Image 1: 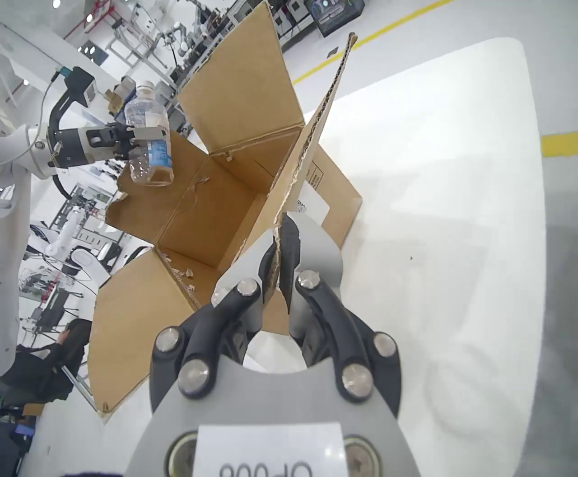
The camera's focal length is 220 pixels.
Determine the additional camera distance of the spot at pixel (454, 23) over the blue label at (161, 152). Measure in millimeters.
834

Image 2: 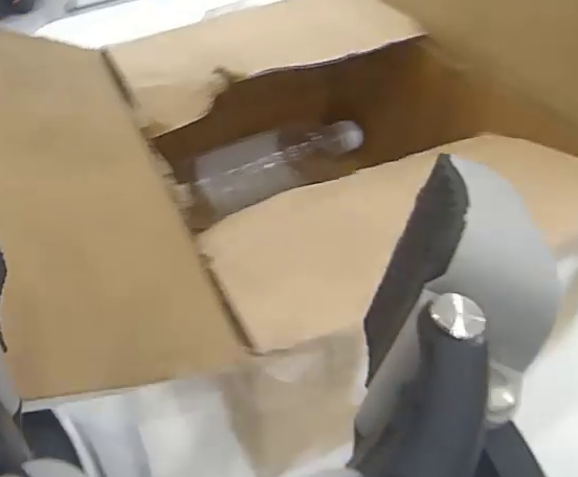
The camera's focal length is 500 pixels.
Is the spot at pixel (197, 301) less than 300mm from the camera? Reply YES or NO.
YES

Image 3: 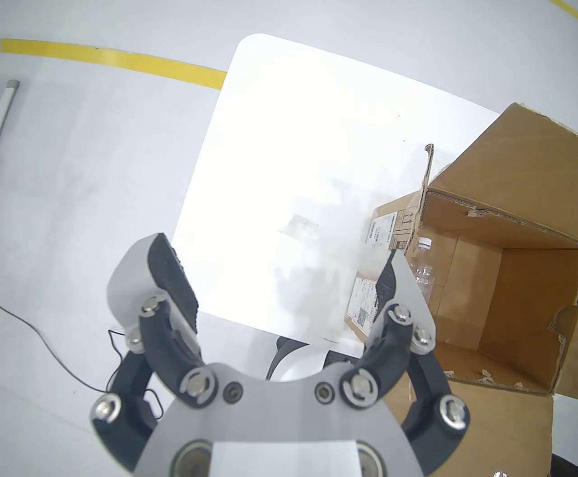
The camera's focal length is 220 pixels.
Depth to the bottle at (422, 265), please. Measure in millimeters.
406

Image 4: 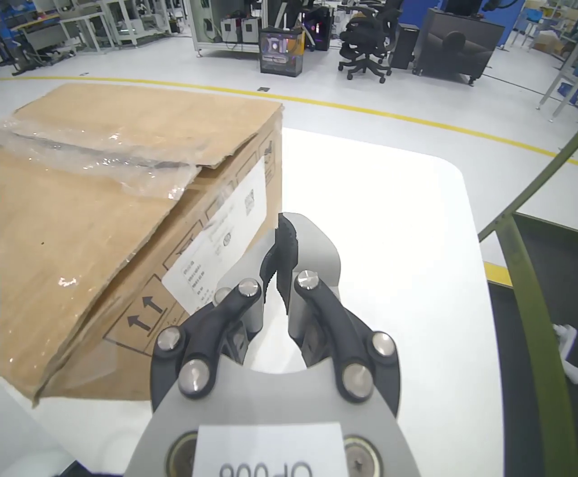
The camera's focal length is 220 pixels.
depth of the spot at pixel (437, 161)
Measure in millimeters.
414

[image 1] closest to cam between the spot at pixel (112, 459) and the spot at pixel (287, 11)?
spot at pixel (112, 459)

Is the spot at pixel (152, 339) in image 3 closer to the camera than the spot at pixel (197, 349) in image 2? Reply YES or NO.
YES

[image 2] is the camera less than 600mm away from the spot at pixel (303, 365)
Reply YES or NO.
YES

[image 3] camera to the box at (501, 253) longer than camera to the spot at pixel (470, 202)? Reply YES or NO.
YES

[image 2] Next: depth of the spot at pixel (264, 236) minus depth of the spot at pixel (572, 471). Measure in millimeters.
-80

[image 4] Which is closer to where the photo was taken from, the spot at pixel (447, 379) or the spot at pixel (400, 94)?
spot at pixel (447, 379)

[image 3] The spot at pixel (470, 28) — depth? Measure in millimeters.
1074

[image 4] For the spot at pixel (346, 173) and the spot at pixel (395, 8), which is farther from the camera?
spot at pixel (395, 8)

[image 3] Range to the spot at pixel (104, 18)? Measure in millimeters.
1039

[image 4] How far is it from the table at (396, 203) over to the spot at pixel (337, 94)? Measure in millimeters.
2282

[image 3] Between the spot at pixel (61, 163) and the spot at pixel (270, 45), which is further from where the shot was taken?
spot at pixel (61, 163)

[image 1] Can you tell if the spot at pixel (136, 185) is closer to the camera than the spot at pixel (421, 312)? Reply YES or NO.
NO

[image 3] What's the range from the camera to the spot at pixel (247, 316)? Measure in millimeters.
428

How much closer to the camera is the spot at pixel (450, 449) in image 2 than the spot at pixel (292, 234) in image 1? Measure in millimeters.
38

